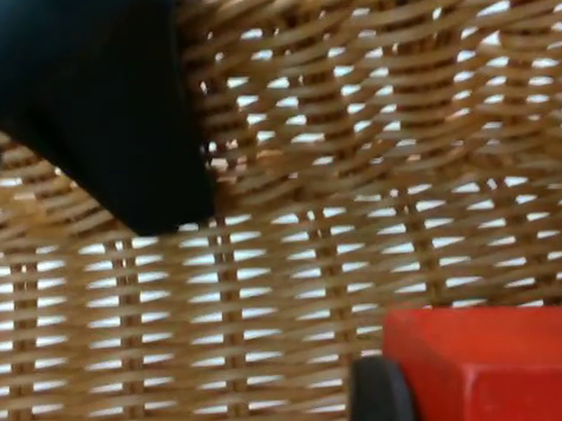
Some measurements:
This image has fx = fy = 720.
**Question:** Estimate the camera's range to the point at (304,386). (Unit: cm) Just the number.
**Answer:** 18.6

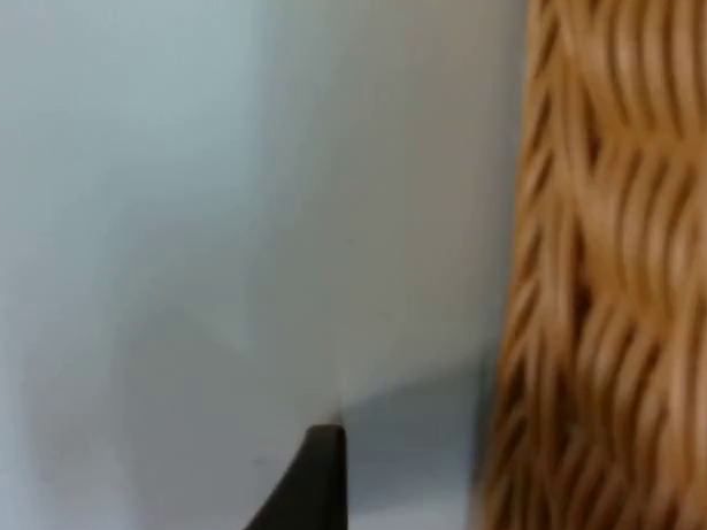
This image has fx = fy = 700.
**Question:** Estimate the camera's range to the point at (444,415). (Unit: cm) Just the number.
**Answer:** 13.0

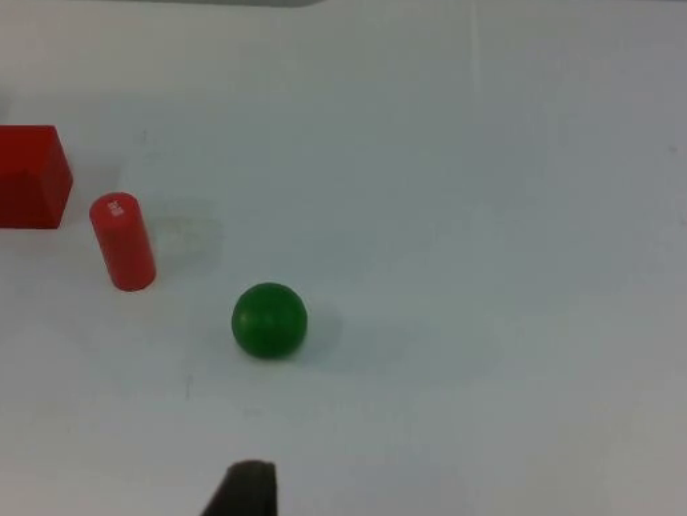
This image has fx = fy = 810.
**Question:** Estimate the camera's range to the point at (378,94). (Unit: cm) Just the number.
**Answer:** 65.1

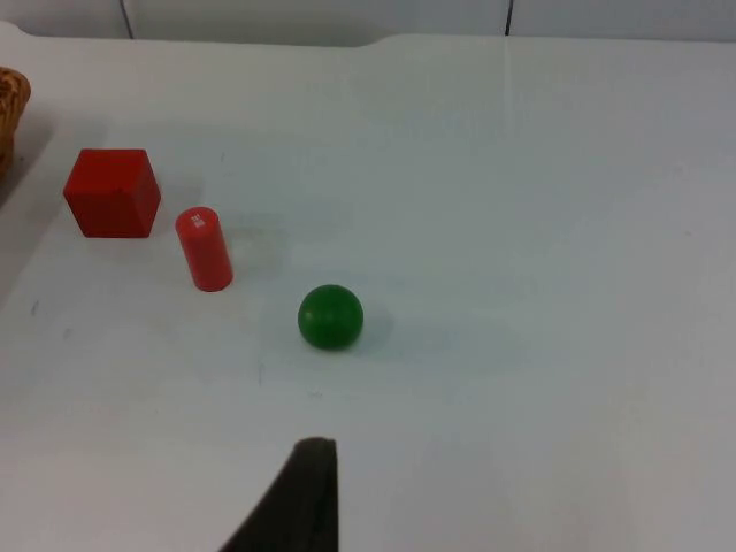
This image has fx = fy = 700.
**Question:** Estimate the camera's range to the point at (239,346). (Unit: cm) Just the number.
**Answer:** 48.0

